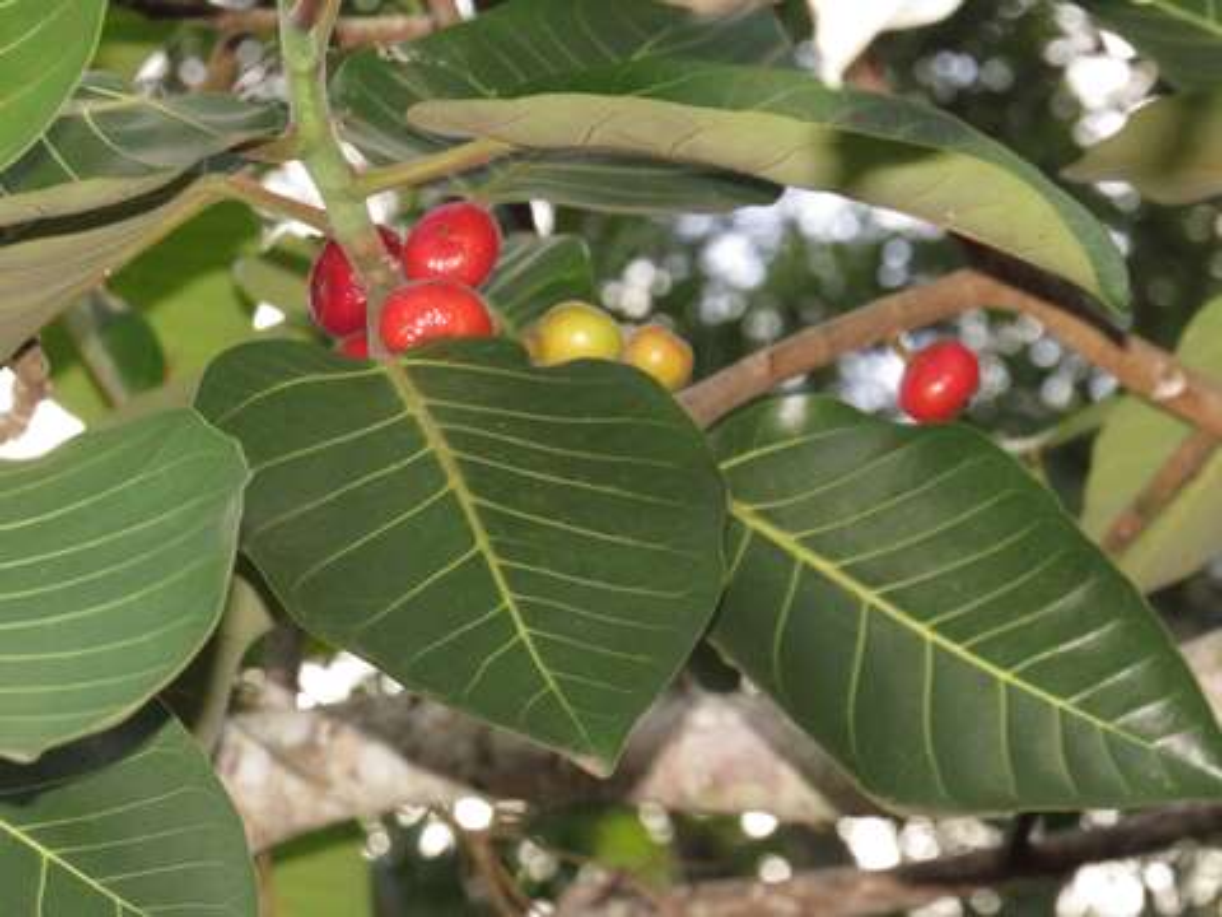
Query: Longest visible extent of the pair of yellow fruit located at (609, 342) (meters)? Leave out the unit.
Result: 0.03
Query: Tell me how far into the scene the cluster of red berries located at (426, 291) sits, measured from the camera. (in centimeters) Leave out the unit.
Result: 63
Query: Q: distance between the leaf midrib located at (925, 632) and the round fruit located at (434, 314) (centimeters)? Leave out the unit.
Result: 12
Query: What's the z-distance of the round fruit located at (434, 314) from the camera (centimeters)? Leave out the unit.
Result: 63
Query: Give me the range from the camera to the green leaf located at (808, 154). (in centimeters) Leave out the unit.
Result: 58
